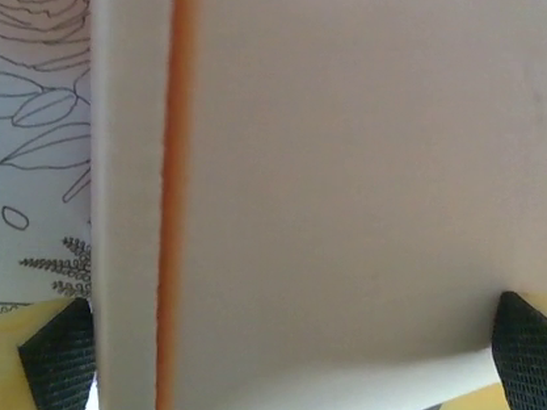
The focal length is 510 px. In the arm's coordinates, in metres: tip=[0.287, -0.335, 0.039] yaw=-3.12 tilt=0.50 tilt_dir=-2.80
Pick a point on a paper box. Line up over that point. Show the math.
Paper box: pixel (384, 80)
Spot straight below the gripper: (293, 320)
Offset right in the picture: about 0.011 m
Offset up in the picture: about 0.045 m
Picture right, in the arm's axes = (cos(yaw), sin(yaw)) = (cos(-3.12), sin(-3.12)) = (-1.000, -0.022)
Picture up, in the arm's axes = (-sin(yaw), cos(yaw)) = (0.022, -1.000)
Move = offset right * picture right + offset up * picture up = 0.011 * (-1.000, -0.022) + 0.045 * (0.022, -1.000) = (-0.010, -0.045) m
New position = tip + move = (0.287, -0.335) + (-0.010, -0.045) = (0.277, -0.380) m
Length of the move = sqrt((-0.010)^2 + (-0.045)^2) = 0.046 m
Lined up before moving (within 0.02 m)? 0.046 >= 0.02, so no
